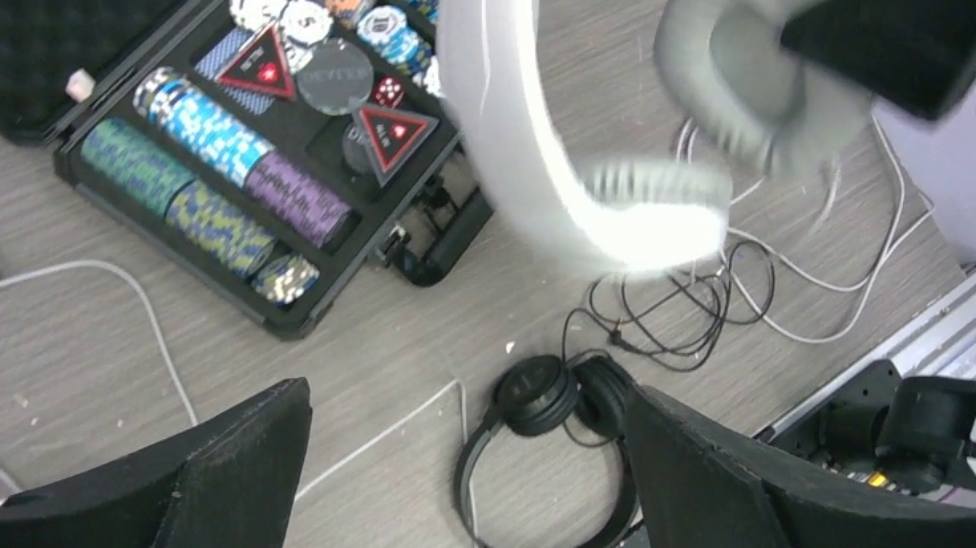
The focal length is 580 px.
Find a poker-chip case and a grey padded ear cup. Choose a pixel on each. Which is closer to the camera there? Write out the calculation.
Poker-chip case: pixel (0, 53), depth ≈ 36.7 cm
Grey padded ear cup: pixel (782, 113), depth ≈ 28.0 cm
Compare the depths: 28.0 < 36.7
Closer to the camera: grey padded ear cup
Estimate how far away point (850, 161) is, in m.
0.626
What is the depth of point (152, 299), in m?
0.438
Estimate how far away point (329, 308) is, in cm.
44.9
